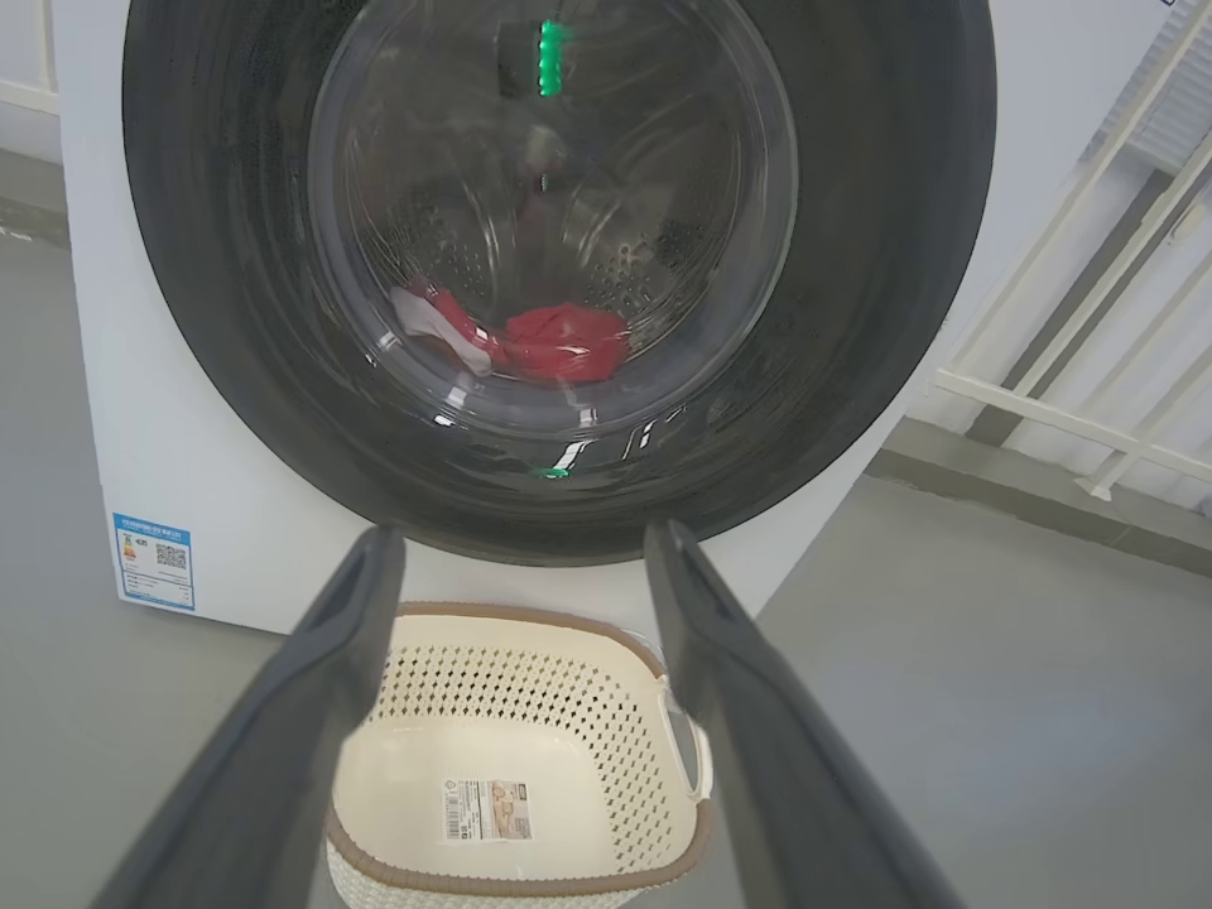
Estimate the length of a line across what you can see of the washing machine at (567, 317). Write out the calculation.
True span ≈ 62.3 cm
Edges: (80, 317), (971, 317)
Span in the image = 971 − 80 = 891 px
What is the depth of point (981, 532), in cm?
133.8
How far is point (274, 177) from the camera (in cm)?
37.3
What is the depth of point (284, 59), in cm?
33.5
